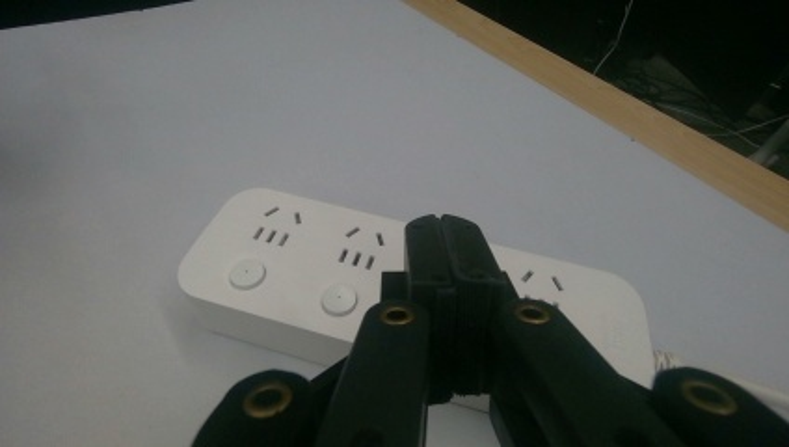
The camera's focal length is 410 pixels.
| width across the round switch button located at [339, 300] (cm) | 1.5 |
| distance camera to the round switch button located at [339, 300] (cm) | 16.8 |
